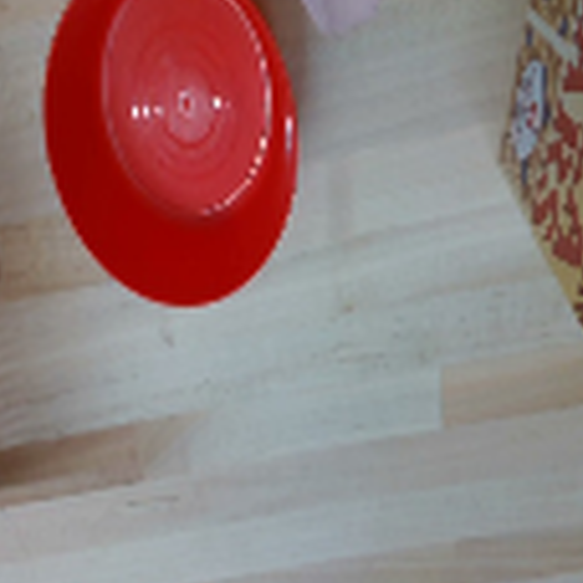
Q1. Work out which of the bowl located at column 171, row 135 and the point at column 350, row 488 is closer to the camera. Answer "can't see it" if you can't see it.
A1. the bowl located at column 171, row 135

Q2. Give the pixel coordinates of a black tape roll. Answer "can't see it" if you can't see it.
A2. can't see it

